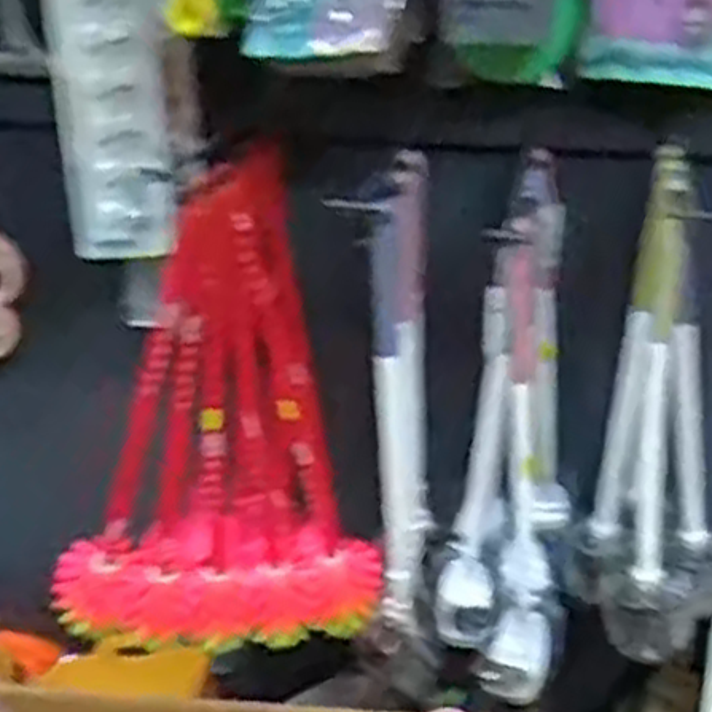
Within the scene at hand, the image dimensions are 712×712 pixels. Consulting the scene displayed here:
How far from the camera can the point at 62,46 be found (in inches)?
43.27

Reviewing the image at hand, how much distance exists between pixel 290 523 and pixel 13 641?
0.606 metres

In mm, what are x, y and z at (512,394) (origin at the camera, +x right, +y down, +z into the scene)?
(150, 37, 1097)

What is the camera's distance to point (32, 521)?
5.183 feet

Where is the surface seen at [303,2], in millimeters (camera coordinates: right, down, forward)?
(-43, -290, 936)

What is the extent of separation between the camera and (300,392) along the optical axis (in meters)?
1.210

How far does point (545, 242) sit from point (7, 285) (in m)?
0.625

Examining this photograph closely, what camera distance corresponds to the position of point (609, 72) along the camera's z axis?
1.041m

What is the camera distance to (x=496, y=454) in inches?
47.78

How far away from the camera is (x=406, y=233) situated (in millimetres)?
1147

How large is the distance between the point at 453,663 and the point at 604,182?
0.536m

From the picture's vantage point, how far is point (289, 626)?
4.074 feet

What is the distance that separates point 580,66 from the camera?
1044 millimetres

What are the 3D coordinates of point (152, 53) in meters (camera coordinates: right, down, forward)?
(-0.196, -0.292, 1.103)

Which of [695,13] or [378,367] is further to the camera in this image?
[378,367]

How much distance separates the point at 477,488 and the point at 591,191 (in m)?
0.342

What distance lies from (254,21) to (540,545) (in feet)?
2.142

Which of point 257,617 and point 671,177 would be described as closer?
point 671,177

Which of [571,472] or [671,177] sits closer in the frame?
[671,177]

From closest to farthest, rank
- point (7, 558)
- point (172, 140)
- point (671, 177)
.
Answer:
point (671, 177) → point (172, 140) → point (7, 558)

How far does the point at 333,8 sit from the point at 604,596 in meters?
0.638

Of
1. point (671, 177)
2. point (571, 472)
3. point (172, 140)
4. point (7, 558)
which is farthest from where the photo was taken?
point (7, 558)

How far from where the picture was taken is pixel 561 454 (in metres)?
1.266
